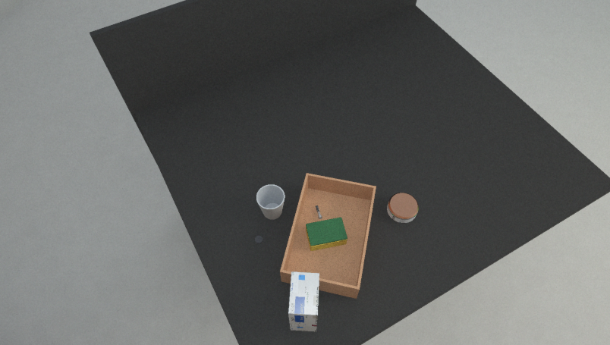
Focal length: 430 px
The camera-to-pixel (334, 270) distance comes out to 1.2m.
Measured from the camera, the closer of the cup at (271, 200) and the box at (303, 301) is the box.
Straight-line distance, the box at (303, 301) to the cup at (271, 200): 0.4m.
